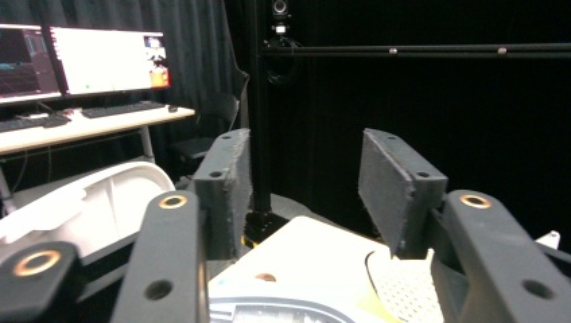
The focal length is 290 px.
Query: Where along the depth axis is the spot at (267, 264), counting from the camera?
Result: approx. 61 centimetres
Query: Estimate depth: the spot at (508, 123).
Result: approx. 92 centimetres
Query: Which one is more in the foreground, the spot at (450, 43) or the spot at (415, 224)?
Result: the spot at (415, 224)
